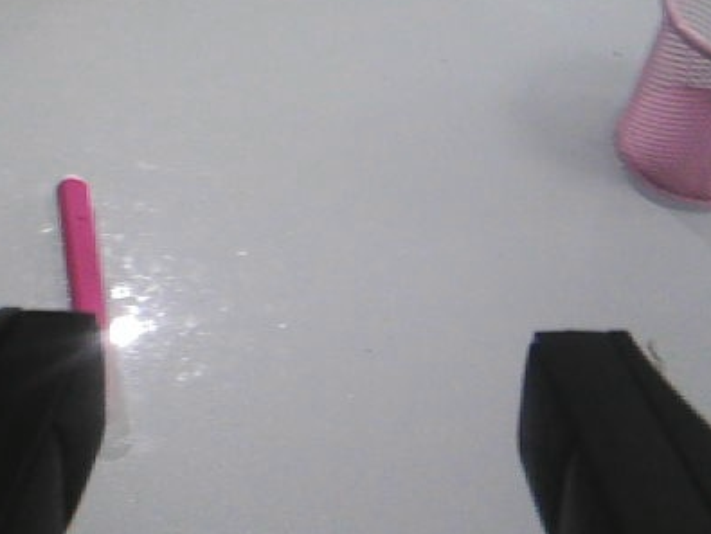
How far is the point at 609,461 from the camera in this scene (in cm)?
8.8

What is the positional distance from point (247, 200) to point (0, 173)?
0.13 metres

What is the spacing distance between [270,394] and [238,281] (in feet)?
0.20

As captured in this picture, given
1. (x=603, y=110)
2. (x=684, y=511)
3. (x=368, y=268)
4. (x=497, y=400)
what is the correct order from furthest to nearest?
(x=603, y=110) > (x=368, y=268) > (x=497, y=400) > (x=684, y=511)

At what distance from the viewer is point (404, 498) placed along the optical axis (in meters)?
0.37

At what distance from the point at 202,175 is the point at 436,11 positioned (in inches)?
7.15

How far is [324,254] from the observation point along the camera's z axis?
0.43 m

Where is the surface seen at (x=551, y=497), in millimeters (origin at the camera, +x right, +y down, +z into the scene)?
(22, 25, 102)

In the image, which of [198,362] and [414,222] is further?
[414,222]

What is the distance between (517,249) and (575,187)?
0.165ft

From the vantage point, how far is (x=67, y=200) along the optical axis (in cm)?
42.8

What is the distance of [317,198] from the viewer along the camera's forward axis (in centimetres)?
44.9

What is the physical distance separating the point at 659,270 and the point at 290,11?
261 millimetres

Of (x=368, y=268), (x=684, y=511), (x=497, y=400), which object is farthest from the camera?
(x=368, y=268)

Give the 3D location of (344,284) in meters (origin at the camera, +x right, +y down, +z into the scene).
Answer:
(-0.005, 0.008, 0.423)

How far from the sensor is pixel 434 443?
1.254 feet

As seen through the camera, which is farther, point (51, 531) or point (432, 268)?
point (432, 268)

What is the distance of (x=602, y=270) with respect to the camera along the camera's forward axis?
1.403 ft

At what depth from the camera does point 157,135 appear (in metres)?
0.47

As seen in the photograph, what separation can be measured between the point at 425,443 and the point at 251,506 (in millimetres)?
76

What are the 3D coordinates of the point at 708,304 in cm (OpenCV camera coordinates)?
(16.2, 1.7, 41.9)

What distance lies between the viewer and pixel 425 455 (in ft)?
1.24

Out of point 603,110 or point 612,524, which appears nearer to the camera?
point 612,524
